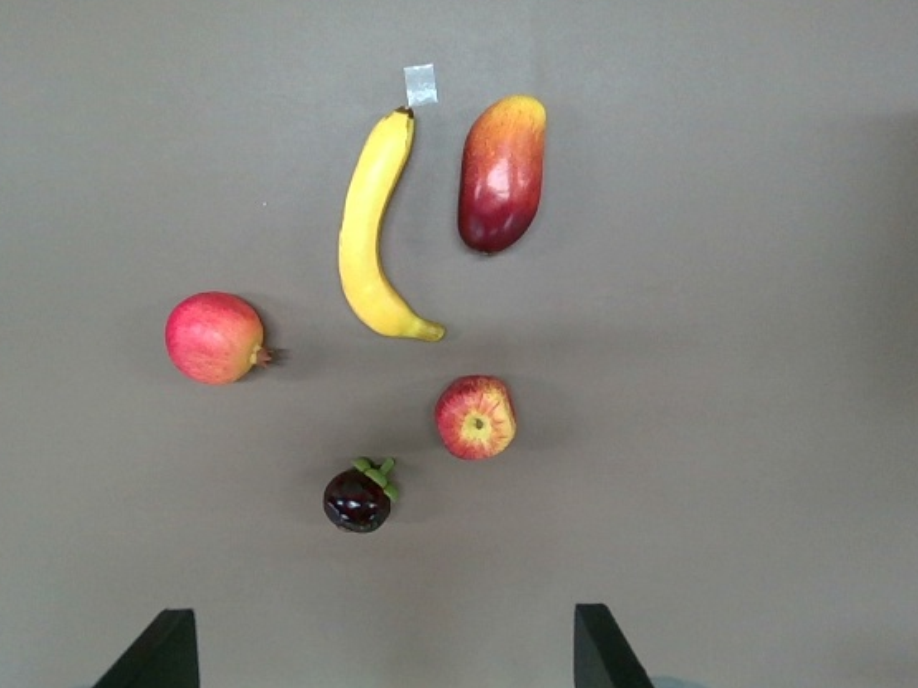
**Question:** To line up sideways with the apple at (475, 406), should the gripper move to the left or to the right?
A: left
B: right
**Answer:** B

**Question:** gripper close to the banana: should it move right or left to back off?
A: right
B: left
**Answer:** A

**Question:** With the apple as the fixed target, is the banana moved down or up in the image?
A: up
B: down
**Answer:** B

